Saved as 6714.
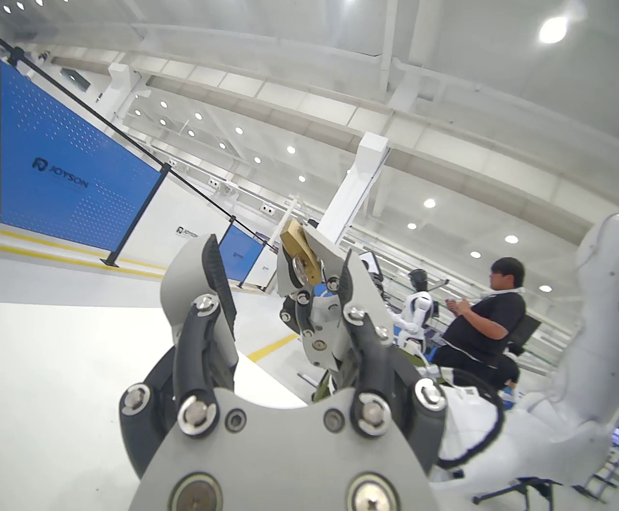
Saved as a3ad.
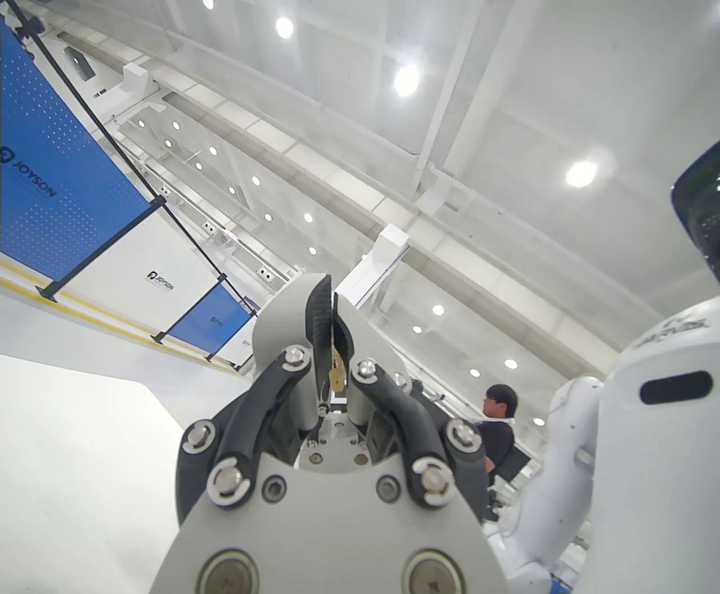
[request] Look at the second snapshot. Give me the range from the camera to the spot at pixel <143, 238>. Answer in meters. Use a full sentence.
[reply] The spot at pixel <143, 238> appears at a camera distance of 2.33 m.
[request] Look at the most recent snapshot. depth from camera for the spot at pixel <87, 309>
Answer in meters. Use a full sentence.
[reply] The z-distance from the camera to the spot at pixel <87, 309> is 2.26 m.
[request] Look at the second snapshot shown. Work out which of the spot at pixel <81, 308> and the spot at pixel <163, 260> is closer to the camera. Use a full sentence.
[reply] Comparing the spot at pixel <81, 308> with the spot at pixel <163, 260>, the nearer to the camera is the spot at pixel <81, 308>.
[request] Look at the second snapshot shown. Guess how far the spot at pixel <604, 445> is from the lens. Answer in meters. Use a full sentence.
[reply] The camera is separated from the spot at pixel <604, 445> by 0.27 m.
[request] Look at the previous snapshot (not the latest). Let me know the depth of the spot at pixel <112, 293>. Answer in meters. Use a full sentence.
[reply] The camera is separated from the spot at pixel <112, 293> by 1.75 m.
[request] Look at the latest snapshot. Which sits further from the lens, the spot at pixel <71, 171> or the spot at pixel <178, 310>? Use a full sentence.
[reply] Looking at the spot at pixel <178, 310> and the spot at pixel <71, 171>, the one further back is the spot at pixel <178, 310>.
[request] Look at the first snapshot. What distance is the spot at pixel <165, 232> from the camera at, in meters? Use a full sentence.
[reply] Measured from the camera, the spot at pixel <165, 232> is 2.71 m away.
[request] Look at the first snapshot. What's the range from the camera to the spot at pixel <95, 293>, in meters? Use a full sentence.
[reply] From where the picture was taken, the spot at pixel <95, 293> is about 1.63 m away.
